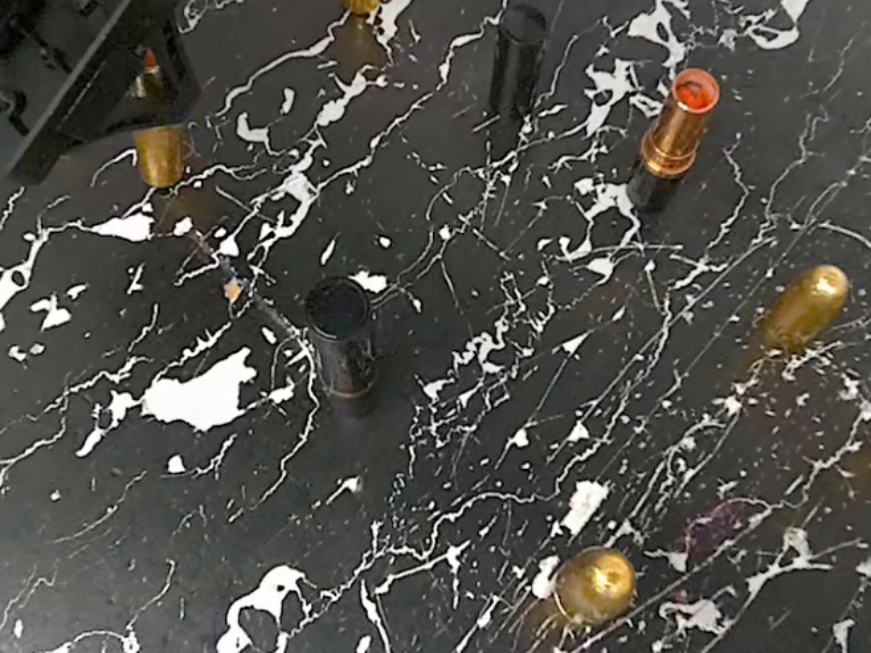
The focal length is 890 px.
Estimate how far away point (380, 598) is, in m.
0.31
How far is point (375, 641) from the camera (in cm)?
30.2
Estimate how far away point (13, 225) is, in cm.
35.8
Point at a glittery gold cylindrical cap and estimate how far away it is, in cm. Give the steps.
Pixel: (802, 310)
Edges: (772, 346), (841, 270)
Span in the image = √((841 - 772)² + (346 - 270)²) = 103 px
Real span ≈ 3.9 cm
Distance from the camera = focal length · real span / span in the image = 890 · 3.9 / 103 = 33.7 cm
